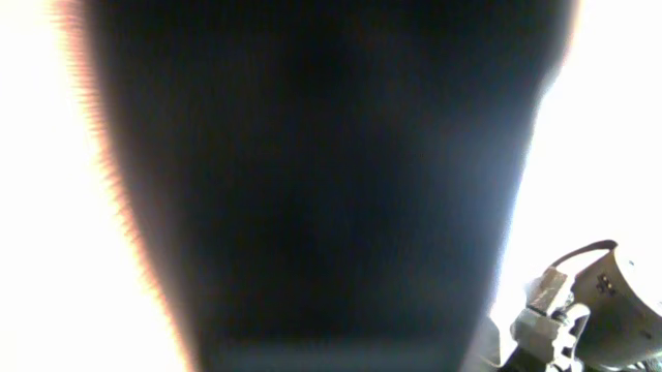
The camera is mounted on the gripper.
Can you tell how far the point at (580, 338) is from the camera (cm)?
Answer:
From where the picture was taken, the point at (580, 338) is about 20.3 cm away.
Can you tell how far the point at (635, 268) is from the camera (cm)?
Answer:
From where the picture was taken, the point at (635, 268) is about 19.9 cm away.
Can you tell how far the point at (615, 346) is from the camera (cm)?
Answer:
From where the picture was taken, the point at (615, 346) is about 19.2 cm away.
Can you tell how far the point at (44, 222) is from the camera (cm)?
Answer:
From where the picture was taken, the point at (44, 222) is about 20.5 cm away.
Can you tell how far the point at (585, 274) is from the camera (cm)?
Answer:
From where the picture was taken, the point at (585, 274) is about 20.5 cm away.
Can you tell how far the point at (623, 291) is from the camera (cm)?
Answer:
From where the picture was taken, the point at (623, 291) is about 18.6 cm away.
